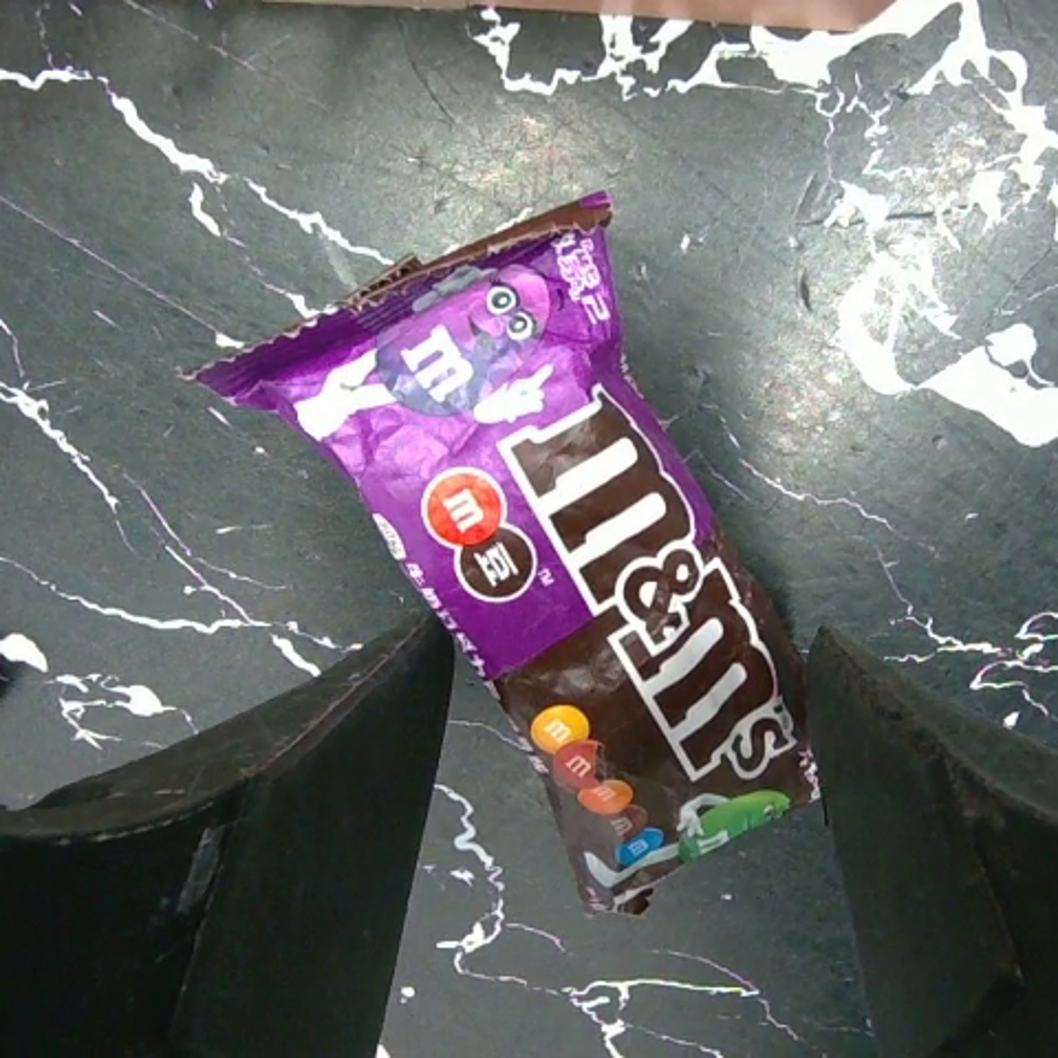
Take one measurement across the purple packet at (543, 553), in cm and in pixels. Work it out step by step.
Real size ≈ 10.6 cm
Opposite edges: (392, 270), (702, 852)
Size in the image = sqrt((702 - 392)^2 + (852 - 270)^2) = 659 px
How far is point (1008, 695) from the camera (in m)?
0.169
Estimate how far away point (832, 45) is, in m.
0.133
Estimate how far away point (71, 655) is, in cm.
15.4
